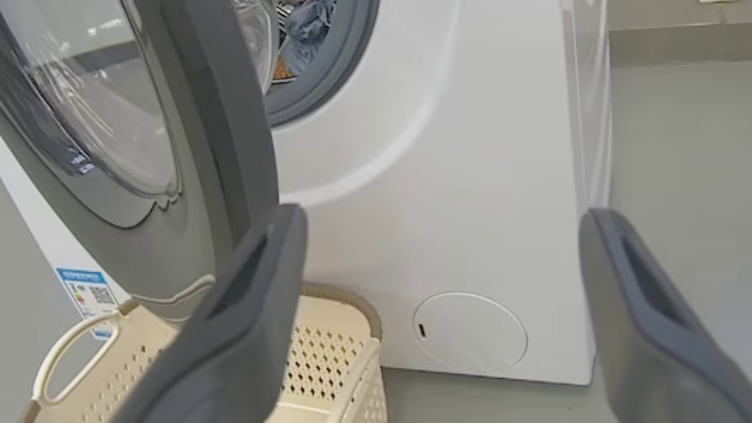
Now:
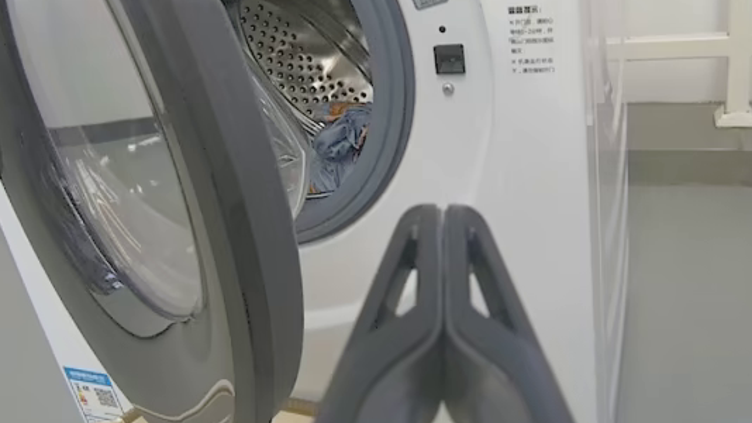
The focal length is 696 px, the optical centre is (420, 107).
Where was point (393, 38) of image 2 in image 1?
out of view
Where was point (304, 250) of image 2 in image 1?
[278, 131]
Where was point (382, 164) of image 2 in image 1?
[354, 32]
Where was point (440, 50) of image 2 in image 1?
out of view
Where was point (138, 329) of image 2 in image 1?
[119, 219]
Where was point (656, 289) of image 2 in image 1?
[642, 163]
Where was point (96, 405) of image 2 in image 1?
[92, 303]
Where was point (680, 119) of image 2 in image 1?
out of view
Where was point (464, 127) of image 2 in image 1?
out of view
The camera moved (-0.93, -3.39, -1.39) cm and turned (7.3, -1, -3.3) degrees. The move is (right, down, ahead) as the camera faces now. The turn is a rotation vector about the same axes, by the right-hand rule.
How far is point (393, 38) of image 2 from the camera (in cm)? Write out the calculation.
Same point in image 1: out of view, so can't triangulate
Estimated depth ≈ 48.8 cm
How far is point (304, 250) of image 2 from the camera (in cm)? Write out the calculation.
Same point in image 1: (278, 131)
Lens distortion: small
Corrected for the turn = (278, 131) rotated by (-7.3, 1, 3.3) degrees = (285, 212)
Parallax in y = 212 - 250 = -38 px
Pixels from centre = 212 - 107 = 105 px
Depth = (focal length × move down - pixels from centre × move ahead) / parallax = (696 × (-3.39) - 105 × (-1.39)) / (-38) = (-2359.44 - (-145.95)) / (-38) = -2213.49 / (-38) = 58.2 cm
